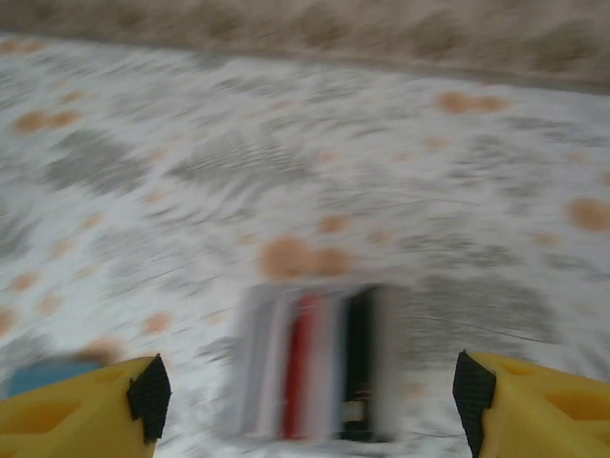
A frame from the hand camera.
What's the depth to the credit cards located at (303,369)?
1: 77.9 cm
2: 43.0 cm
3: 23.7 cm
3
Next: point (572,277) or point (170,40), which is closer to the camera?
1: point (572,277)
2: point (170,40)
1
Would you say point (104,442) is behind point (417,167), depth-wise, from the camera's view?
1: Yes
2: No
2
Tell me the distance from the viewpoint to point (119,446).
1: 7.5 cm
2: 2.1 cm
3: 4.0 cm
1
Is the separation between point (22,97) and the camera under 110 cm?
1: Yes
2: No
1
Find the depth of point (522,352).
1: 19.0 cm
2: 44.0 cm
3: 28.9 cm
3
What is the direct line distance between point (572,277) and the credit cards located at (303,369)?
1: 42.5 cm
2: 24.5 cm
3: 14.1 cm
2
